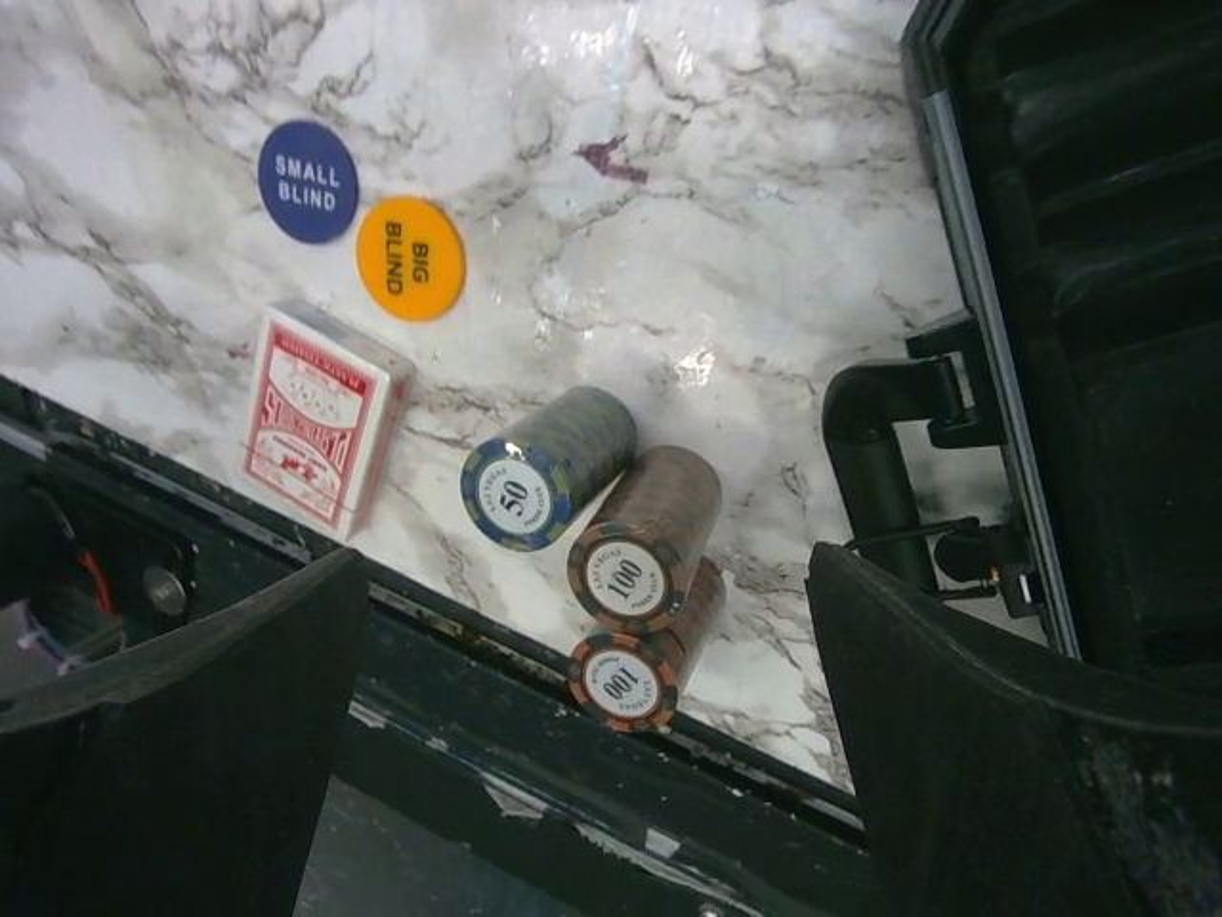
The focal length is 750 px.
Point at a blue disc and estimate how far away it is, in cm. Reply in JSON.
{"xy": [308, 170], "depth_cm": 30.1}
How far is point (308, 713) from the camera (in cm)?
11.8
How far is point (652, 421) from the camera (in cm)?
29.1
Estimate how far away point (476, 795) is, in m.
0.393
